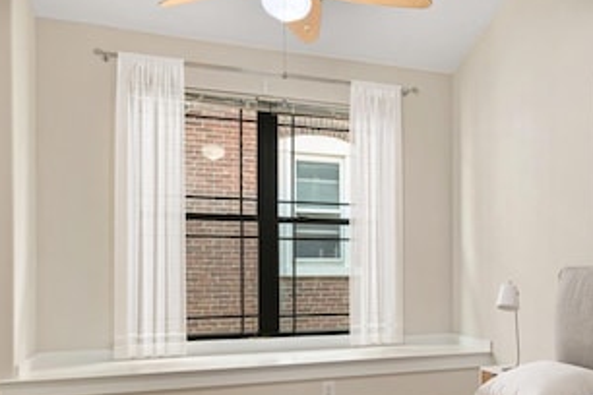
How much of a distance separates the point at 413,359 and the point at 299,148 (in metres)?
1.74

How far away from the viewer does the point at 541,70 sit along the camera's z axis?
11.0ft

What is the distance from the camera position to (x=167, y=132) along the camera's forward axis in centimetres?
397

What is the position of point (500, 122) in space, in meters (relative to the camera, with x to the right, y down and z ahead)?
(1.36, -0.49, 3.80)

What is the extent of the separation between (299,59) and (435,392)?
2.48m

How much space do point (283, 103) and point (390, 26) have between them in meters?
0.90

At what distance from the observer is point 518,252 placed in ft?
11.5

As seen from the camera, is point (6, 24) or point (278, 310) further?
point (278, 310)

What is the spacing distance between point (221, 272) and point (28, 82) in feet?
5.22

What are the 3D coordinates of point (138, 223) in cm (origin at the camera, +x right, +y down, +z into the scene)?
(-94, 18, 385)

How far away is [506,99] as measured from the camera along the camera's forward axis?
3.74 metres

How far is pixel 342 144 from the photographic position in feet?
14.6

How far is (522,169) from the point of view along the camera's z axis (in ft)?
11.5

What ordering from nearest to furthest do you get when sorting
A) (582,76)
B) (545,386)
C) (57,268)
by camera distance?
(545,386)
(582,76)
(57,268)

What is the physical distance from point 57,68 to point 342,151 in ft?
6.14

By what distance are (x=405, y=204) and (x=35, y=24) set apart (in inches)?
102

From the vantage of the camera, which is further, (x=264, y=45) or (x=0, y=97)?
(x=264, y=45)

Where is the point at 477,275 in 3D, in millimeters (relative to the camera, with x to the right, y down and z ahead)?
(1297, 560, 4018)

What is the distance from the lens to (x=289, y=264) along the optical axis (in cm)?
430

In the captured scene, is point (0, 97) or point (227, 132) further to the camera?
point (227, 132)

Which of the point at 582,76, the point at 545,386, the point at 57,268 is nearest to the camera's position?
the point at 545,386

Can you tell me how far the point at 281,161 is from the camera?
4.36 m

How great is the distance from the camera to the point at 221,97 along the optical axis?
422 centimetres
